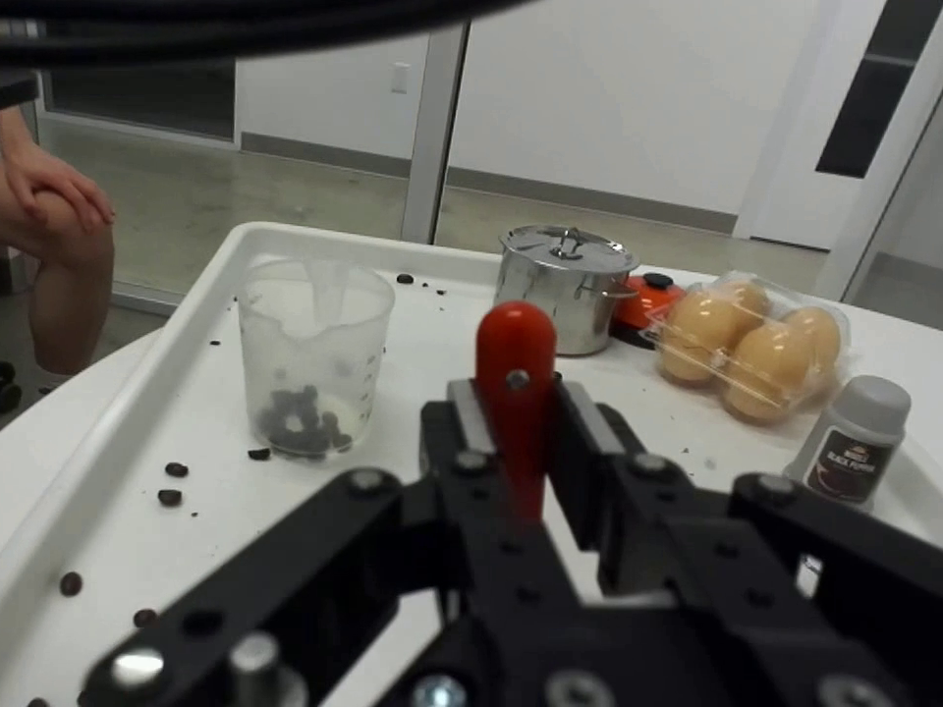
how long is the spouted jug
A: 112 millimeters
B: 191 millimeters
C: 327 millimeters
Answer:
A
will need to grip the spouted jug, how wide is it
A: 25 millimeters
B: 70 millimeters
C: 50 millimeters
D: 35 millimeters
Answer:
B
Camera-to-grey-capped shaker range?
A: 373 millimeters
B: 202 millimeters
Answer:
A
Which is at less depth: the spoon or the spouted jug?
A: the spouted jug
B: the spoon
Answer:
B
